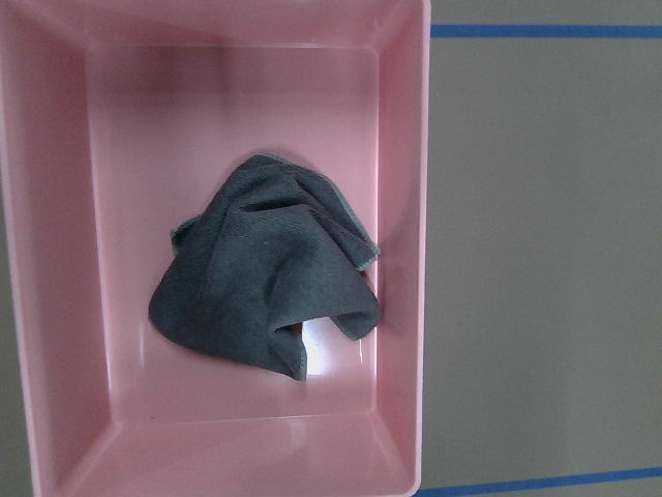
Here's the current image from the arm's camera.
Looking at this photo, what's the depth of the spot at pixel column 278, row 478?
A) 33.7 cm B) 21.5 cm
A
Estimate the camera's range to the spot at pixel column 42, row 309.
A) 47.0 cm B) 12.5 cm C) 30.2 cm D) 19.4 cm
C
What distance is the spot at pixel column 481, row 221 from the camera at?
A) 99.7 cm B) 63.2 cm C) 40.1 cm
C
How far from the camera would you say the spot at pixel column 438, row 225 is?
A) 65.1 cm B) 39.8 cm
B
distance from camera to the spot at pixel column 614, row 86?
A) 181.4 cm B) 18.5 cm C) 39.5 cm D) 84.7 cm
C
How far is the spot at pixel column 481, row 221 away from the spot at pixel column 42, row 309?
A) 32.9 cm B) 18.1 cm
A
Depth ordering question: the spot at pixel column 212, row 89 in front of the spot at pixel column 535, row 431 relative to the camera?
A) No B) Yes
B
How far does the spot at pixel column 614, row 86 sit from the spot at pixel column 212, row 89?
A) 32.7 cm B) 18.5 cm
A
